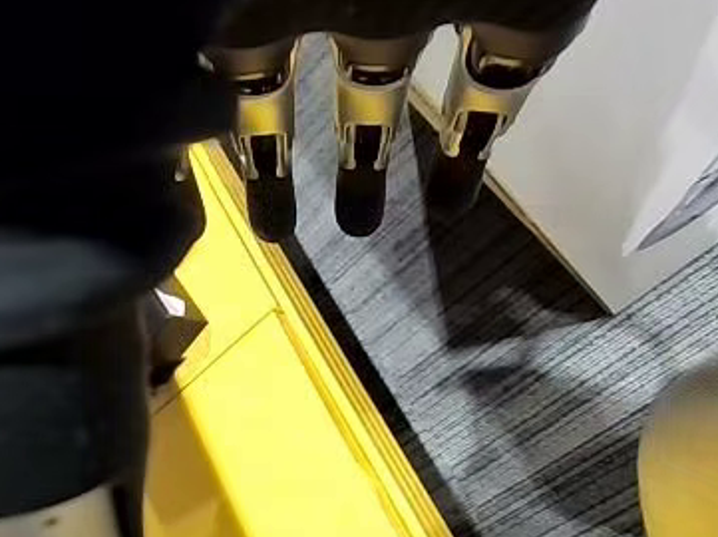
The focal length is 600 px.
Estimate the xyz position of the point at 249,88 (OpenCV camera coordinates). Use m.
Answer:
(-0.020, -0.032, 0.111)

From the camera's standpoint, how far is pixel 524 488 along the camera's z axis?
572 millimetres

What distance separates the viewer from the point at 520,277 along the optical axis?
59.4cm

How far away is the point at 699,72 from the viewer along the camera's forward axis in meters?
0.225

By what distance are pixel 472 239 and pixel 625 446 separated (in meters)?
0.238

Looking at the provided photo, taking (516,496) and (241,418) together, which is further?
(516,496)

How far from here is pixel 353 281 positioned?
68.3cm

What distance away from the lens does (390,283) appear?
0.660m

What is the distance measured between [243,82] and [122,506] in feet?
0.242

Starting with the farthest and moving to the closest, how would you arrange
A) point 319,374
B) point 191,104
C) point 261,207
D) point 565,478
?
point 565,478
point 319,374
point 261,207
point 191,104

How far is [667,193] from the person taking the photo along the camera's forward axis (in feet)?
1.063

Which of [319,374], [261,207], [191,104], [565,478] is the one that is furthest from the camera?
[565,478]

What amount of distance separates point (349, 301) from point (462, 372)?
153mm

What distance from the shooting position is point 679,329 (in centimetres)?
52.7

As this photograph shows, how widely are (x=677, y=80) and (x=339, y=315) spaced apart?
1.631 feet

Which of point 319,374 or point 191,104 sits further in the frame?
point 319,374

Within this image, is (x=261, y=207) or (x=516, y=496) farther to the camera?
(x=516, y=496)

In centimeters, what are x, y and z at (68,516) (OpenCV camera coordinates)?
(-2.9, 2.5, 5.6)

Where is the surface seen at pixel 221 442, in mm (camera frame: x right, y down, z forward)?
(-114, 144, 475)

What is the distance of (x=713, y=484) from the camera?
0.416 feet

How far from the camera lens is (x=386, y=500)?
1.405ft

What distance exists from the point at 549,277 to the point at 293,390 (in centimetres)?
27.6

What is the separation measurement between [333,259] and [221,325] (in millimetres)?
229
